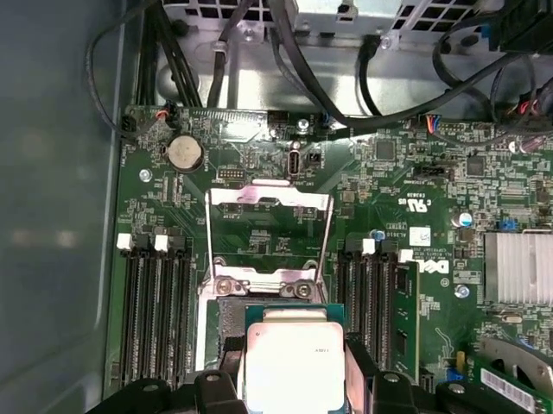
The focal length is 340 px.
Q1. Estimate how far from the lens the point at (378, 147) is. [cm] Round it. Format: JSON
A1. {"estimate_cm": 21}

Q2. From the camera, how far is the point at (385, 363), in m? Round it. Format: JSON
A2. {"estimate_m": 0.20}

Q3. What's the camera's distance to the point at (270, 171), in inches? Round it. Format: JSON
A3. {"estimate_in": 8}

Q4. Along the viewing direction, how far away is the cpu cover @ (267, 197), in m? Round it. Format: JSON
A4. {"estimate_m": 0.21}

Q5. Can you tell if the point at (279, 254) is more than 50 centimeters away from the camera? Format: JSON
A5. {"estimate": false}

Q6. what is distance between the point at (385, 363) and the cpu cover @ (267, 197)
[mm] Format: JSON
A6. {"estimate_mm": 120}

